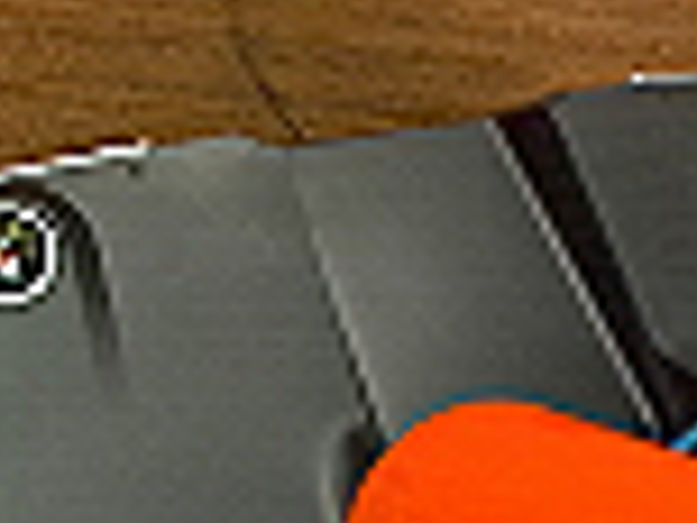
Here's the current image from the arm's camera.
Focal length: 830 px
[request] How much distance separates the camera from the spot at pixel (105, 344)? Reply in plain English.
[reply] It's roughly 42.2 cm from the lens.
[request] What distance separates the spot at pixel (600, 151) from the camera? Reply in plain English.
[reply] Looks like 58.3 cm.
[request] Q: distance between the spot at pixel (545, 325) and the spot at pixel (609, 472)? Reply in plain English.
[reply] Best guess: 40.2 cm.
